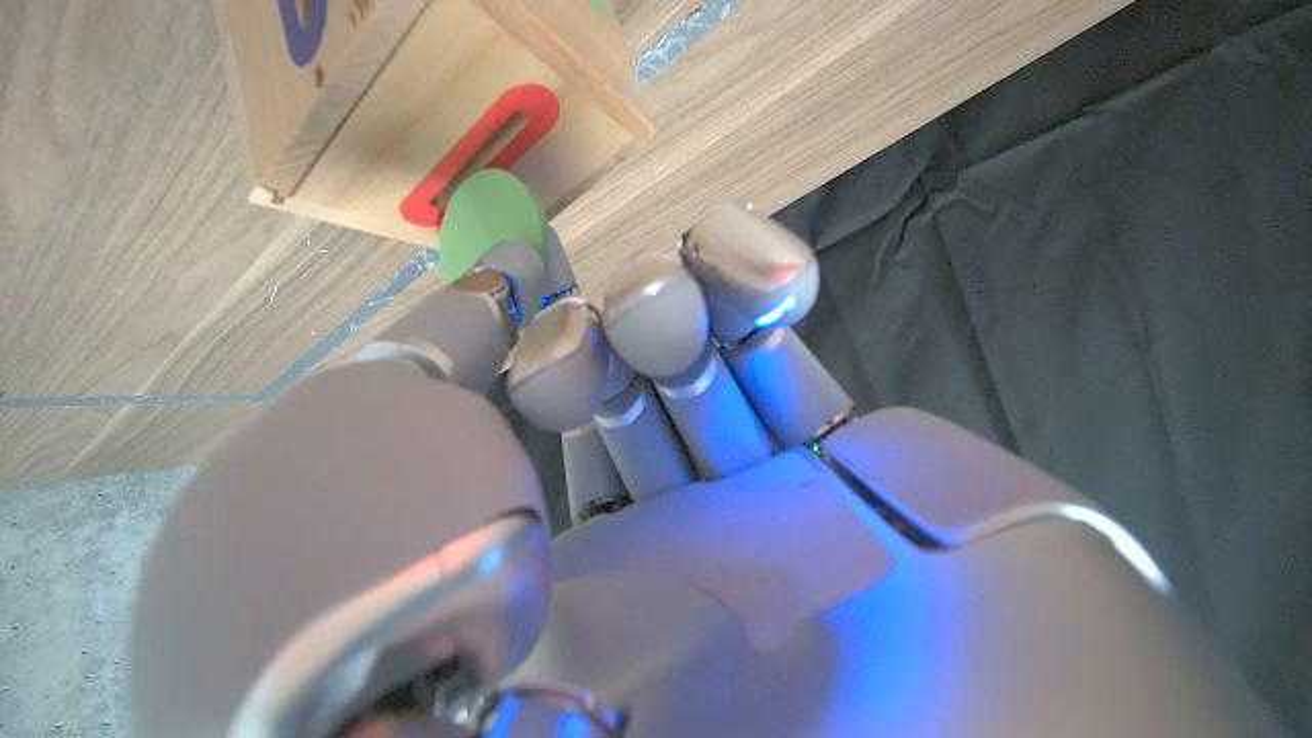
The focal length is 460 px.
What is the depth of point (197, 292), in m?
0.285
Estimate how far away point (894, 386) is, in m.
0.468
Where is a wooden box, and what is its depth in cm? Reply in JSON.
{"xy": [402, 93], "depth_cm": 11.5}
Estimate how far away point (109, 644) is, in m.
0.487
